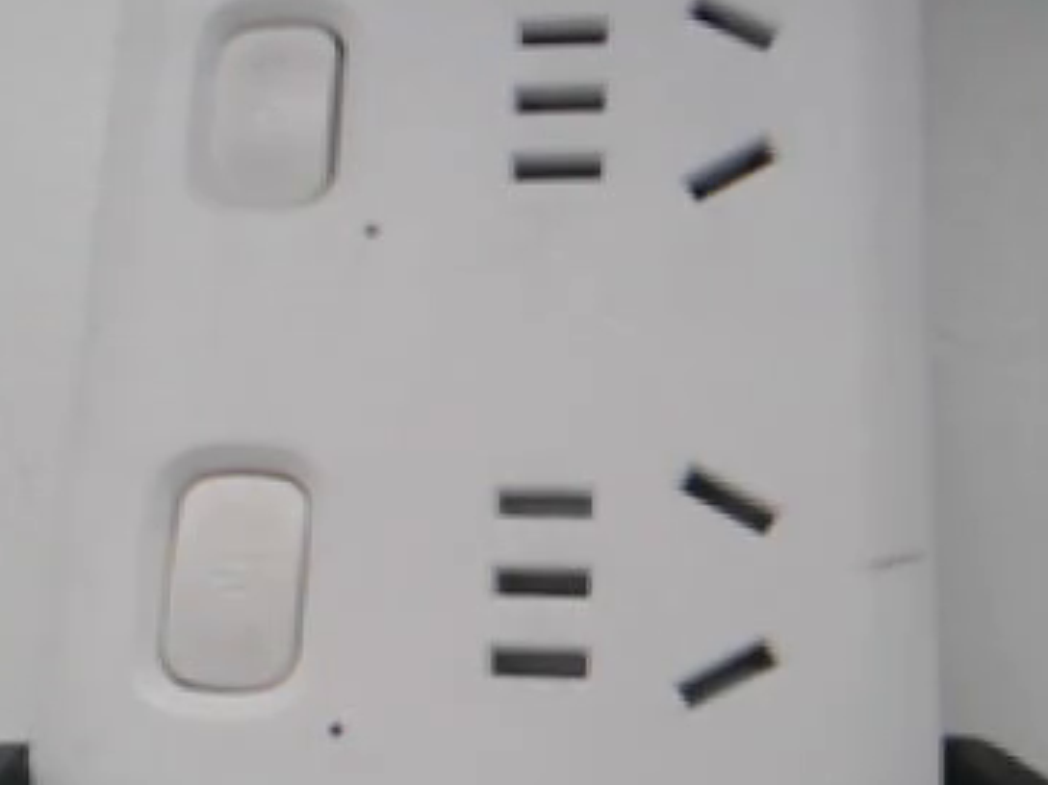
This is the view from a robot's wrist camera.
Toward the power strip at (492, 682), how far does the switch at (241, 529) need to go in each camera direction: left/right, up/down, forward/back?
0.020 metres to the right, 0.011 metres down, 0.007 metres back.
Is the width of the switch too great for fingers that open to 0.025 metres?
Nope.
